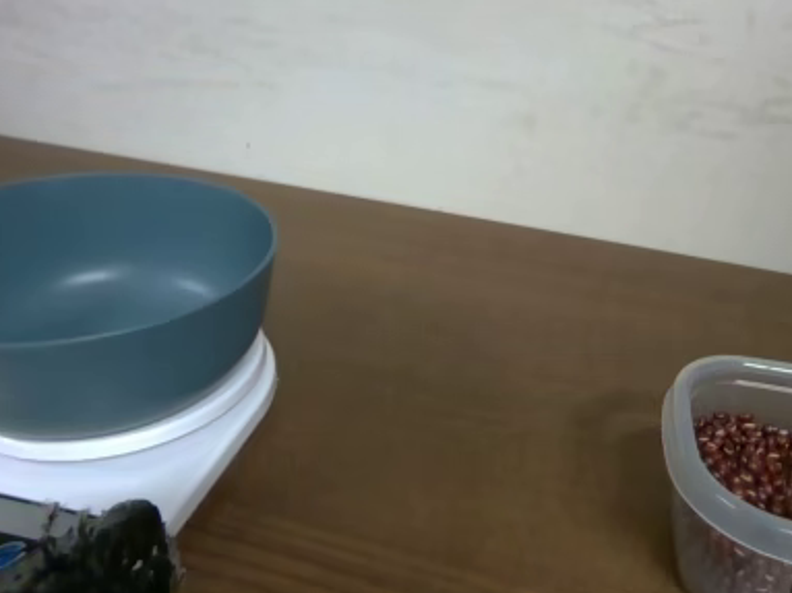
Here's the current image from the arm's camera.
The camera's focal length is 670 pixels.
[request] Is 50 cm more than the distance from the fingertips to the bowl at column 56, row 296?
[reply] yes
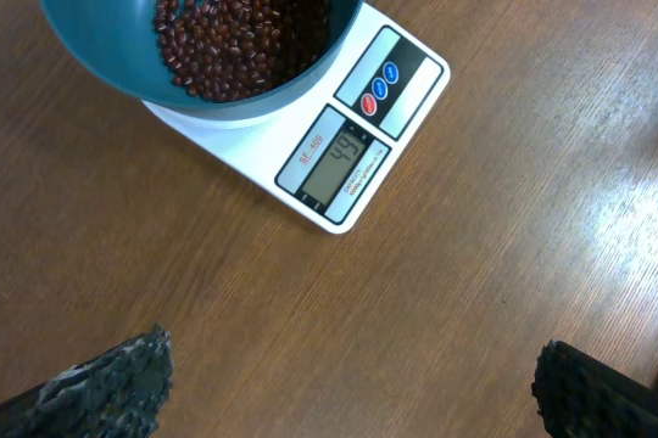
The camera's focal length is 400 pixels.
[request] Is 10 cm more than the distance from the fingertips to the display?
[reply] no
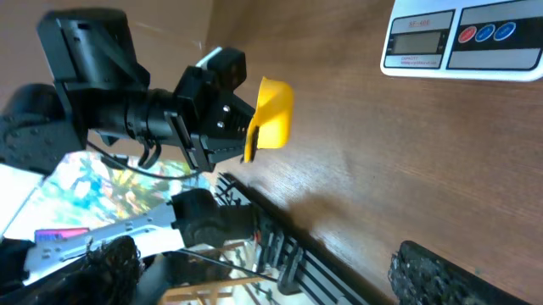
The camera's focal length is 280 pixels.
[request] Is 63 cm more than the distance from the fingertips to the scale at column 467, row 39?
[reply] yes
